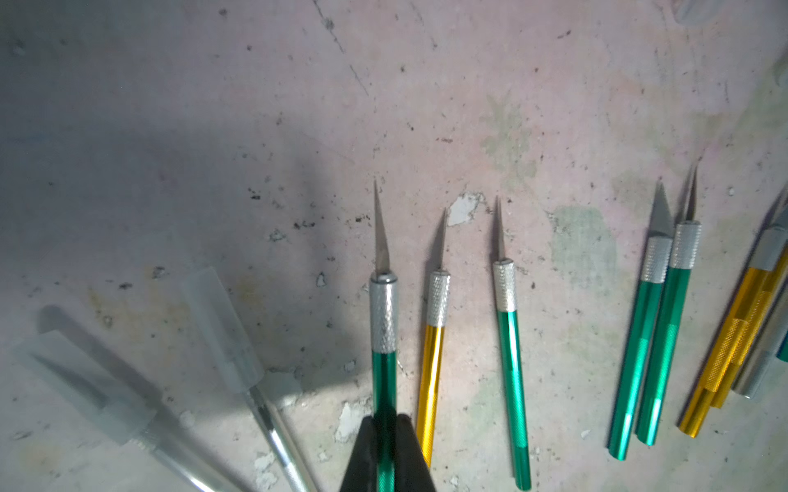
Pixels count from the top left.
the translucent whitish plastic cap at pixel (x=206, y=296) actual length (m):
0.04
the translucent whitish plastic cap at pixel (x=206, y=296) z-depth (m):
0.09
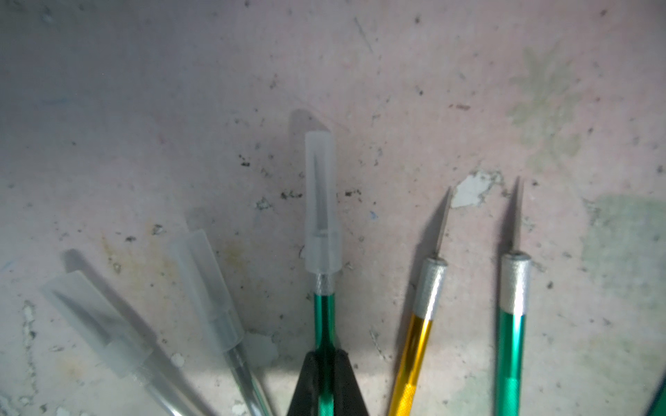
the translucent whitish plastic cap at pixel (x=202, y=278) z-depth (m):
0.08
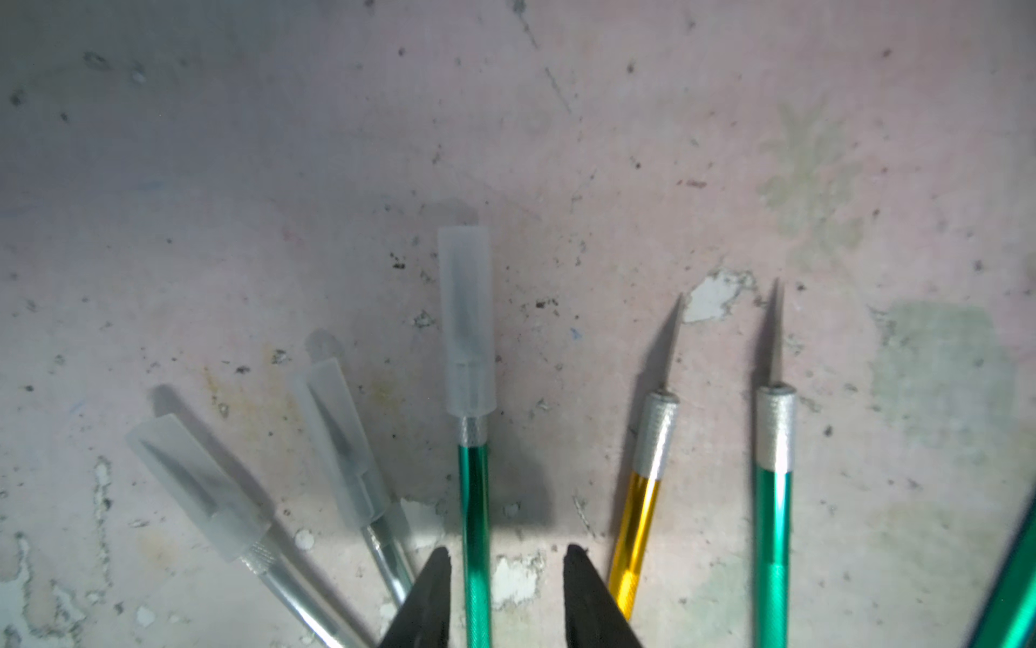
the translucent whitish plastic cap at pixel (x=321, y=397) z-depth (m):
0.09
